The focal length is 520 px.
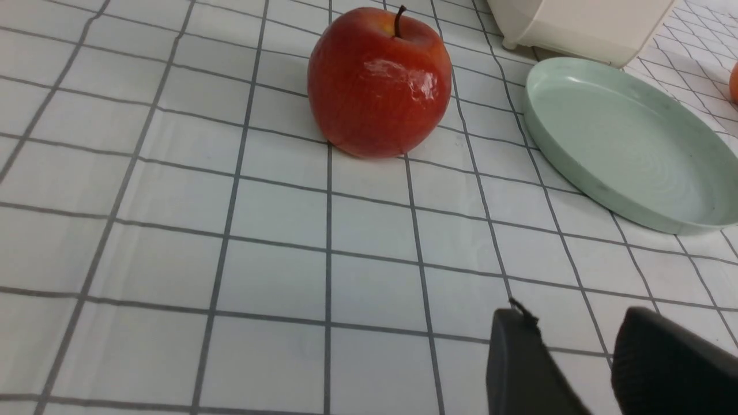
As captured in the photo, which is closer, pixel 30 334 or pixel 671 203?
pixel 30 334

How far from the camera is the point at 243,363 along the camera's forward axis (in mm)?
189

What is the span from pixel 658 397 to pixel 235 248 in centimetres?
17.3

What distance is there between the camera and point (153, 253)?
0.21m

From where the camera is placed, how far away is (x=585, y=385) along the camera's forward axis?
0.24 m

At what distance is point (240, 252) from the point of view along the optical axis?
0.744ft

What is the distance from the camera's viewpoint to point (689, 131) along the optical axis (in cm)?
42.6

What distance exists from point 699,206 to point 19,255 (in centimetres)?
39.7

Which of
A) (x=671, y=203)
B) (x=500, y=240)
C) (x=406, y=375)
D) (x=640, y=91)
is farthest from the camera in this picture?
(x=640, y=91)

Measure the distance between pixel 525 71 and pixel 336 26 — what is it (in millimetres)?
232

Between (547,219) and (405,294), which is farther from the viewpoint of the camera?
(547,219)

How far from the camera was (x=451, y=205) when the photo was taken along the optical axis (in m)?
0.29

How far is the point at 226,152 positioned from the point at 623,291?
0.23m

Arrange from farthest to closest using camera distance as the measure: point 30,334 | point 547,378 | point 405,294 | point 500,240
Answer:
point 500,240 > point 405,294 > point 30,334 > point 547,378

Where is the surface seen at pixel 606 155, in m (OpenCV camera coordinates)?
(0.167, -0.041, 0.373)

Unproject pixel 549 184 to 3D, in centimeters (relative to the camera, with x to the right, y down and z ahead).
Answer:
(11.6, -1.9, 34.1)

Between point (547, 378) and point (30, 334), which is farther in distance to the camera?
point (30, 334)

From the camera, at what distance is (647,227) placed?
1.122 feet

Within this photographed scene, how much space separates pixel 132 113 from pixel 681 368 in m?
0.26

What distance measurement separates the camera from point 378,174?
293 millimetres

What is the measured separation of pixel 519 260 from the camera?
28.2 centimetres

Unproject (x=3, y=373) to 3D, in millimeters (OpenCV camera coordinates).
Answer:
(-116, 50, 163)
